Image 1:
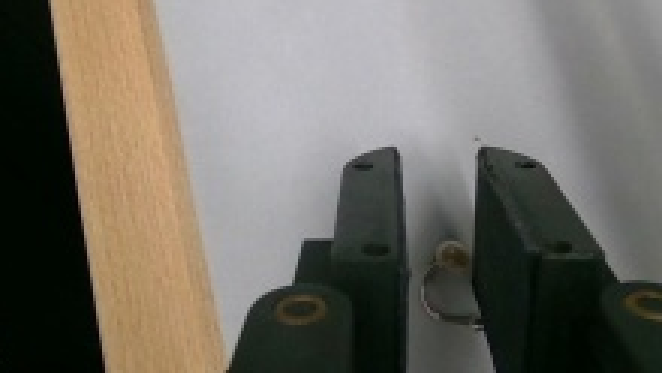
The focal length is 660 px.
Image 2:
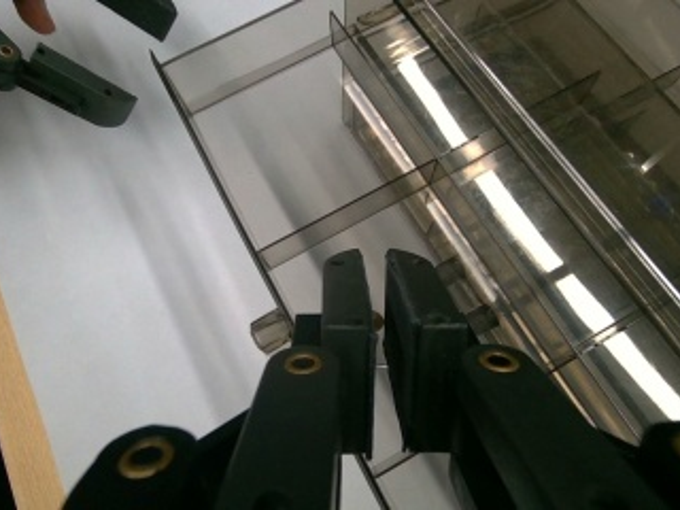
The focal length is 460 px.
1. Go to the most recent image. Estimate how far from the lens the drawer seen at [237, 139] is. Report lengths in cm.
roughly 25.4 cm
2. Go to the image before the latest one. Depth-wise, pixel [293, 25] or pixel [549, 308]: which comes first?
pixel [549, 308]
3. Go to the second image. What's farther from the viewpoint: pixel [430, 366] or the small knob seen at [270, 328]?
the small knob seen at [270, 328]
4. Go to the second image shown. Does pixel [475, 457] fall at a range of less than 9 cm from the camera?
yes
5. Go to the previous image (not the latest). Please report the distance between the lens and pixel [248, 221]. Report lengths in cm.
roughly 12.1 cm
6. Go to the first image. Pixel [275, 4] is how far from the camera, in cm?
roughly 12.7 cm
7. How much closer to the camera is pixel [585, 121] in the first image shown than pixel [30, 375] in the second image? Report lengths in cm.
9.8 cm
